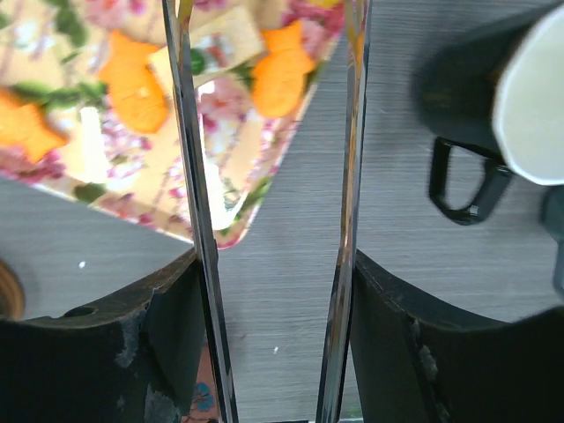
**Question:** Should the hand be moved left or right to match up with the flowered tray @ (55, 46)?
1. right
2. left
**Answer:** 2.

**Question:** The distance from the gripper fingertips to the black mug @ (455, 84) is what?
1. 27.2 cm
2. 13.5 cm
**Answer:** 2.

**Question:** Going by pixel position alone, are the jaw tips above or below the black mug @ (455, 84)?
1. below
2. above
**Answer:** 1.

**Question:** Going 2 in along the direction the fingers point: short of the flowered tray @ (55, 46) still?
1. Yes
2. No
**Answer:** 1.

